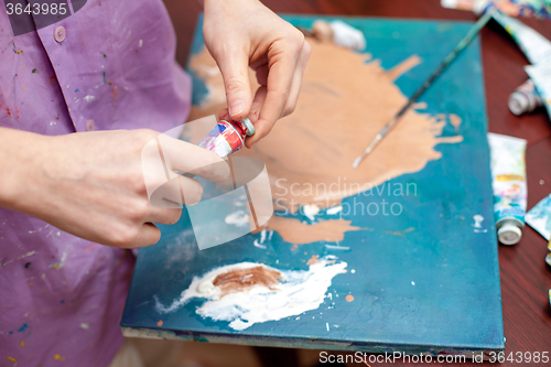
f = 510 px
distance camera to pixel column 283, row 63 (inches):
17.5
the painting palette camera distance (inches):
17.9
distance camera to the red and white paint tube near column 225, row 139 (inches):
16.0
